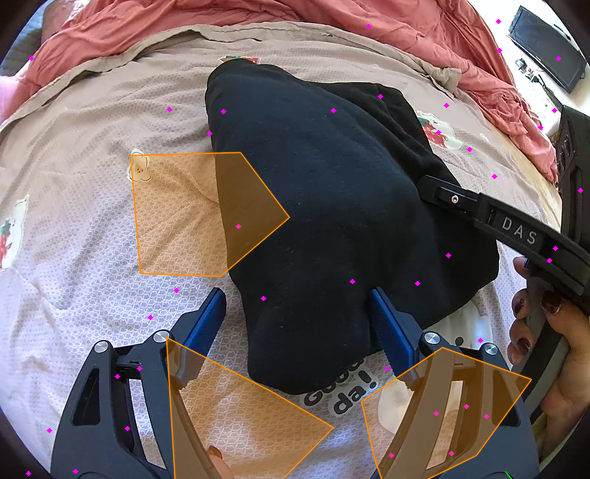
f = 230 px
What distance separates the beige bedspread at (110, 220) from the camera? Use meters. Approximately 0.131 metres.
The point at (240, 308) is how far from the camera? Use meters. The point at (240, 308) sits about 0.123 metres away.
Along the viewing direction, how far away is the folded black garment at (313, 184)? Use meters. I'd estimate 0.098 metres.
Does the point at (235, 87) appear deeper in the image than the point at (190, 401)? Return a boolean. true
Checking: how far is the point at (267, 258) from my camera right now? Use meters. It's about 0.091 metres away.
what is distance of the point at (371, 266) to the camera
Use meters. 0.104 metres or so.
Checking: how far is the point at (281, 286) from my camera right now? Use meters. Looks like 0.089 metres.
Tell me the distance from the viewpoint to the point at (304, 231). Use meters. Approximately 0.092 metres.
